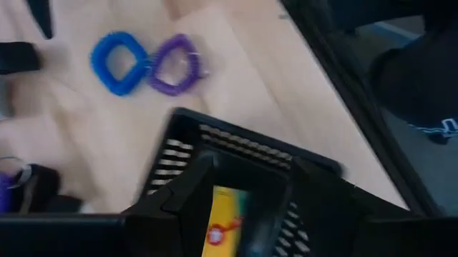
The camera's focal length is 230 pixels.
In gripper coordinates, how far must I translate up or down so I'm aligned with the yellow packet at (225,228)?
You'd move 7.0 cm down.
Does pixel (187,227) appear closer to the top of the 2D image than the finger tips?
No.
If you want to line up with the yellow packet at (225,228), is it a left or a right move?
My answer: left.
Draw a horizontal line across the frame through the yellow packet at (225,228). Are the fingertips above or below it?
In the frame, the fingertips are above the yellow packet at (225,228).
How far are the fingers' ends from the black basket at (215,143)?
7.3 cm in a straight line.
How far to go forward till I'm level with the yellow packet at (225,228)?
Approximately 3.8 cm.
